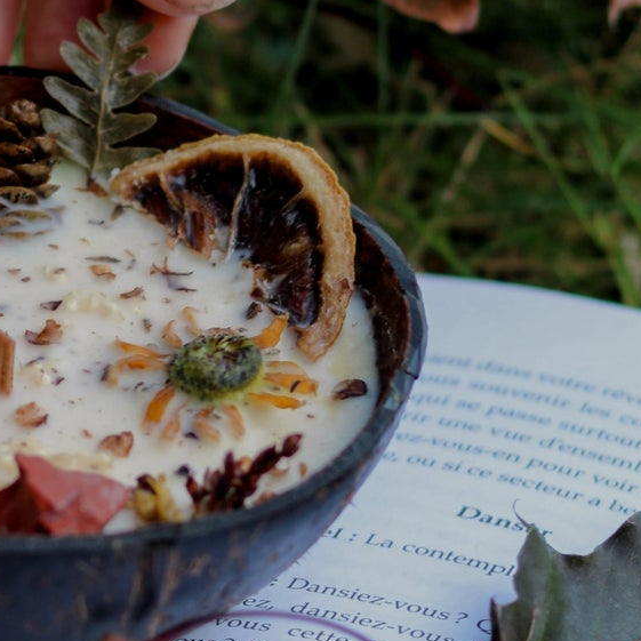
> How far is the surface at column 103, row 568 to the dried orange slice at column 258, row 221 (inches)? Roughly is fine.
3in
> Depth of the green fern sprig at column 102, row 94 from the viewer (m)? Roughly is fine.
0.49m
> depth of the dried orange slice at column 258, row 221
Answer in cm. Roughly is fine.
48cm
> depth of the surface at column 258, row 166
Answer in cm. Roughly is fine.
48cm
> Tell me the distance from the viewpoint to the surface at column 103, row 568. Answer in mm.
414mm
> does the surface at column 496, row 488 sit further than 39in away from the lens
no
